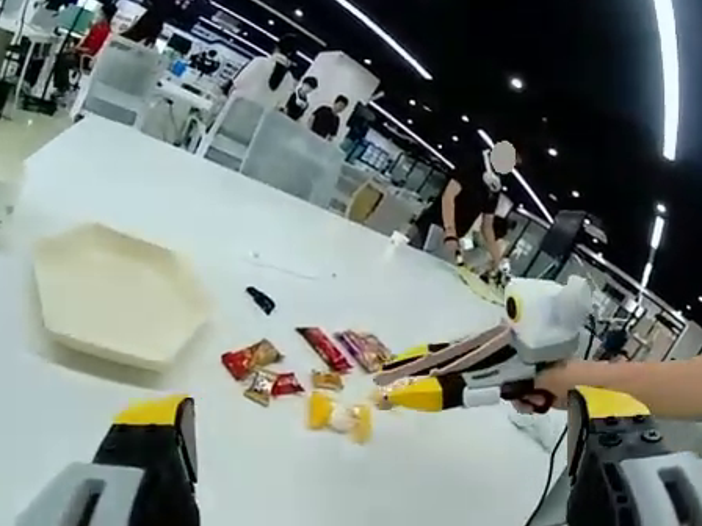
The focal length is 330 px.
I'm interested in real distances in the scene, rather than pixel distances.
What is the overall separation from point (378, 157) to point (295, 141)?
13.356 ft

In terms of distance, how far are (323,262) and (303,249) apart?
0.057 meters

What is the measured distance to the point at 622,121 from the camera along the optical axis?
221.9 cm

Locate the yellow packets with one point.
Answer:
(336, 410)

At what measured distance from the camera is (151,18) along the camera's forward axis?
158.5 cm

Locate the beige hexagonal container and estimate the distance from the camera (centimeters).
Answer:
(116, 295), 29.5 centimeters

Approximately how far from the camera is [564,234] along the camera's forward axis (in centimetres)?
198.7

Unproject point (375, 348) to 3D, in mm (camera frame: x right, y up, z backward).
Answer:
(37, -134, -503)

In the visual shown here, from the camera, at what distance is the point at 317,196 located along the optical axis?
137.5cm

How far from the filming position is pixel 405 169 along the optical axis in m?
5.075

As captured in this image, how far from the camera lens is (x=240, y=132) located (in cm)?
186.3

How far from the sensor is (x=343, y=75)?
16.695ft

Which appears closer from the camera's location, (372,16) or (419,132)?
(372,16)

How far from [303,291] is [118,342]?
1.198 ft

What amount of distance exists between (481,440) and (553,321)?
29.3 cm

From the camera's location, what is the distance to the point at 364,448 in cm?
31.9

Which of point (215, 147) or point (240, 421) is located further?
point (215, 147)

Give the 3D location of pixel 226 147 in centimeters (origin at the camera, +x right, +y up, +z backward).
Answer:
(-79.2, 70.6, -187.5)

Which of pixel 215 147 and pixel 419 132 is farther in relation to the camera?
pixel 419 132
